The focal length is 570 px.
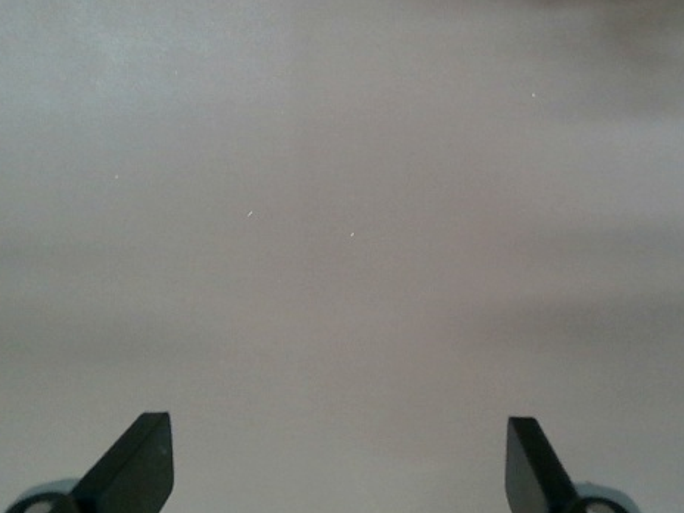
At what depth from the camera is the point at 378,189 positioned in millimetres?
536

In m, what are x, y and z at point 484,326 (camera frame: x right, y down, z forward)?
(0.140, 0.069, 0.559)

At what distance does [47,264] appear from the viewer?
58.6 centimetres

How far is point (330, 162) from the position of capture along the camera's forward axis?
1.752 ft

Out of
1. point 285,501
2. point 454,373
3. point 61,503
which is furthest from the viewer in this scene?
point 285,501

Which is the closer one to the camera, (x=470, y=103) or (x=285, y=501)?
(x=470, y=103)

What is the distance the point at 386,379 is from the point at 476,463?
13.2 centimetres

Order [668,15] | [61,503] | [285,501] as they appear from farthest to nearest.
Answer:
[285,501] → [668,15] → [61,503]

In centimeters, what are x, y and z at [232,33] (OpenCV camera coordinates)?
(-10.0, -20.3, 51.4)

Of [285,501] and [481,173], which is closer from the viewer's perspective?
[481,173]

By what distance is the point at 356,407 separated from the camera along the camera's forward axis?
23.32 inches

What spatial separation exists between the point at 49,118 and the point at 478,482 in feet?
1.836

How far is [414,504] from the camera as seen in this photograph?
2.013ft

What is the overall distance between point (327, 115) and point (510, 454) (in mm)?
427

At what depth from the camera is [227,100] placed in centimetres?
52.9

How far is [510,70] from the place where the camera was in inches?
19.61

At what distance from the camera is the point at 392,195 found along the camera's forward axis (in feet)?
1.758

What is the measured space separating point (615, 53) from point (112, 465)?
51.6 cm

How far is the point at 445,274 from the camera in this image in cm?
55.0

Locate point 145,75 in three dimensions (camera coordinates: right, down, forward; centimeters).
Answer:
(-18.2, -16.8, 53.1)

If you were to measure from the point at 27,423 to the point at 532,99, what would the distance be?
2.003 feet

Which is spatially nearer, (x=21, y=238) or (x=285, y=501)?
(x=21, y=238)

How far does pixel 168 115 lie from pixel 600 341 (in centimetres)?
47.0
